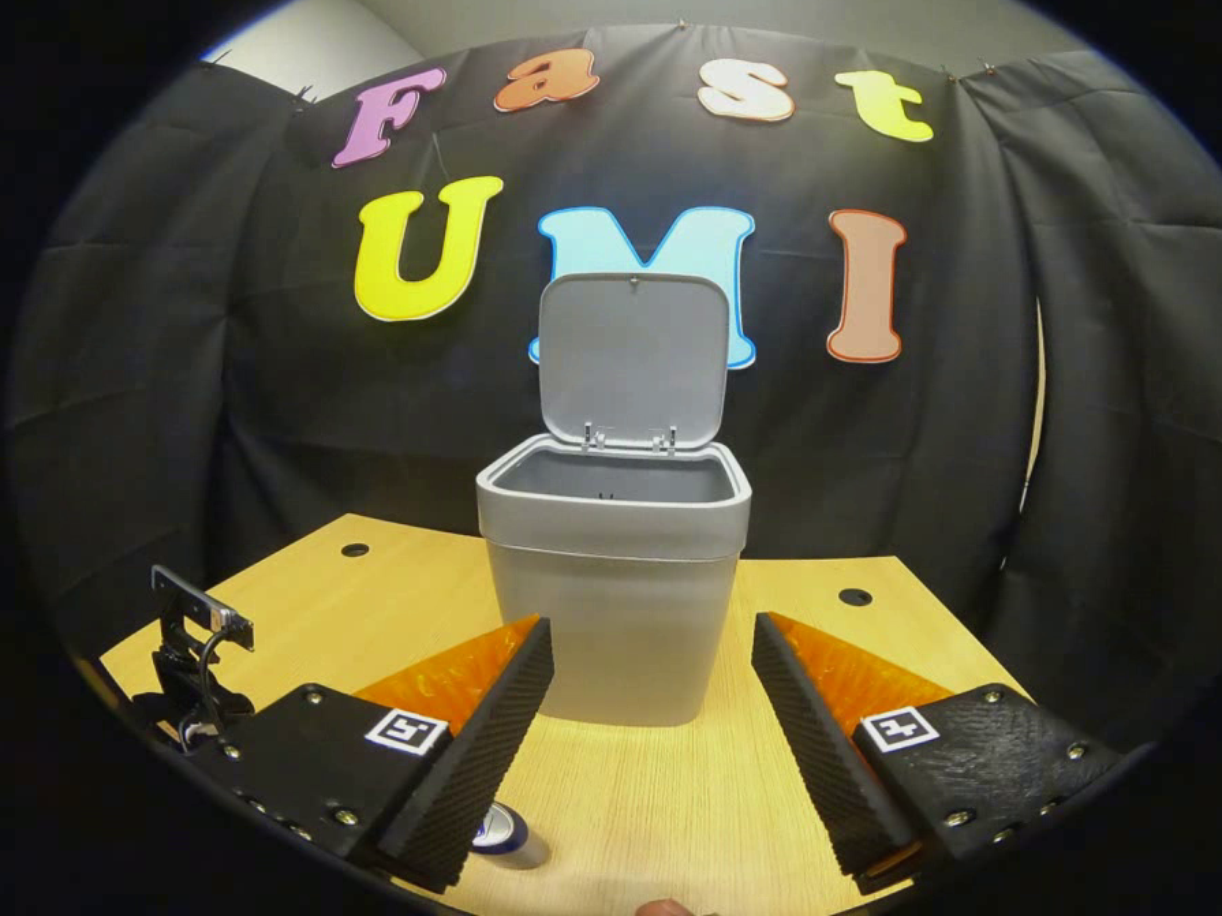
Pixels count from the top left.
if the fingers only open to 260 mm, is the lid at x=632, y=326 narrow enough for them?
Yes

Along the camera's axes, how far is it from the lid at x=632, y=326 to the grey bin at x=597, y=572 in each of left/right, up/down and forward/back? In mm, please. Positive means right and up and forward.
[-17, -226, -140]

